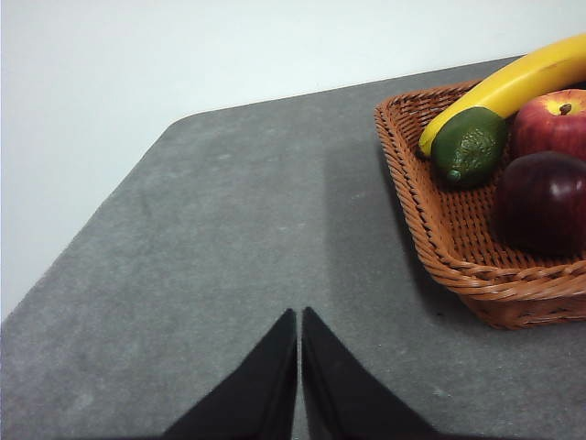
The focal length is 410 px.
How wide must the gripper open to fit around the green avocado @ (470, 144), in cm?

5.2

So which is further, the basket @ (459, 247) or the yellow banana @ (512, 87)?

yellow banana

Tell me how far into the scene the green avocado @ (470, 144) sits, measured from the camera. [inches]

12.9

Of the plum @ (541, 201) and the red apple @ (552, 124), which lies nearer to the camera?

plum

